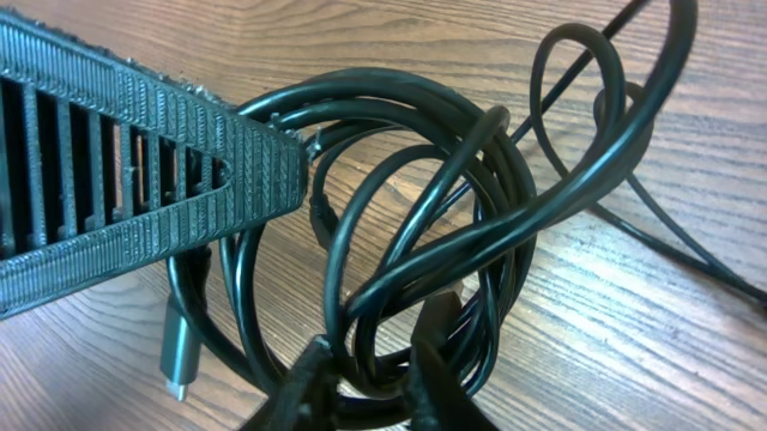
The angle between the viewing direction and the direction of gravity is 24 deg.
